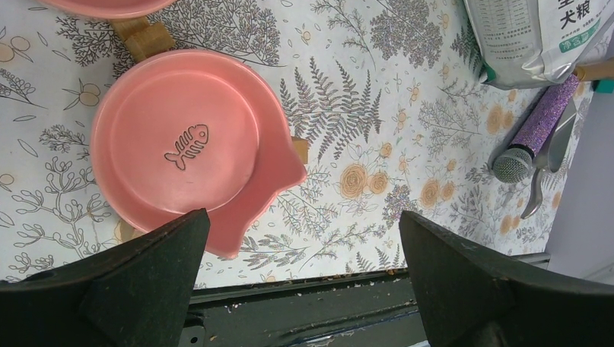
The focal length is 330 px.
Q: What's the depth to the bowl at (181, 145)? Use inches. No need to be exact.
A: 9 inches from the camera.
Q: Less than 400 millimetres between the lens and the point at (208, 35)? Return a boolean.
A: True
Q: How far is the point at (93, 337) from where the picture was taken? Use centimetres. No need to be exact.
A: The camera is 7 centimetres from the point at (93, 337).
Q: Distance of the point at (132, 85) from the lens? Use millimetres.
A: About 196 millimetres.
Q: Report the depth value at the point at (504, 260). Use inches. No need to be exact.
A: The point at (504, 260) sits about 3 inches away.
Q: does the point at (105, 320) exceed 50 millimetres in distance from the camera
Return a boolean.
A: True
